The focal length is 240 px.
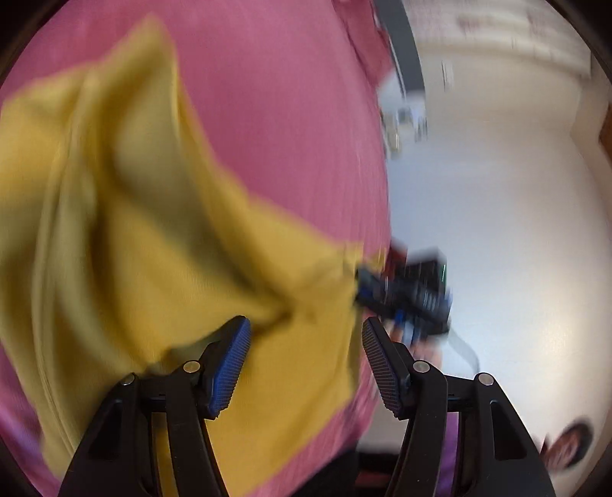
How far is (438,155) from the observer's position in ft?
5.675

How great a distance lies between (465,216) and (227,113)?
192.8 centimetres

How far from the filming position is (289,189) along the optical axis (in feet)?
0.650

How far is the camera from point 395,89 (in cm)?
132.9

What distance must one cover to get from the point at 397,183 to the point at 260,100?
1.982 metres

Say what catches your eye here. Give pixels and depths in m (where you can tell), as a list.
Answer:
- pink bed (287, 96): 0.200 m
- yellow garment (153, 249)

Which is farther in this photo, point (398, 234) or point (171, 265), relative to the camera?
point (398, 234)

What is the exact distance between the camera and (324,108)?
0.962ft

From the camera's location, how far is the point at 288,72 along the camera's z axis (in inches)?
8.04

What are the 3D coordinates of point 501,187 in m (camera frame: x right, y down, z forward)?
(1.587, -0.595, 1.405)

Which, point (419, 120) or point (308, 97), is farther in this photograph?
point (419, 120)

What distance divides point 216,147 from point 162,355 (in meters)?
0.115

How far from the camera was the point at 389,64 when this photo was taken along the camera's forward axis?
1.062 metres

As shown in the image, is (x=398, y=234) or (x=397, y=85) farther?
(x=398, y=234)

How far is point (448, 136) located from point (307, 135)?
2198 mm

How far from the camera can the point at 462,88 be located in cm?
121.2

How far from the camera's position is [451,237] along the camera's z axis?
1580mm

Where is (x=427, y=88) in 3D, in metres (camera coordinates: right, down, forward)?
(0.913, -1.305, 1.292)
